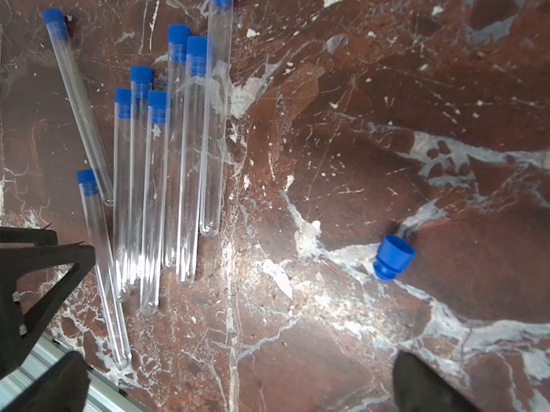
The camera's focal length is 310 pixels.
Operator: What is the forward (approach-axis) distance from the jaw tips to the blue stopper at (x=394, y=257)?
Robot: 0.065 m
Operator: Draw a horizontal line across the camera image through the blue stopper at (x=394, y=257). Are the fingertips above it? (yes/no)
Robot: no
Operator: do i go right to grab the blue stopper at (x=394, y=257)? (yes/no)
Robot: yes
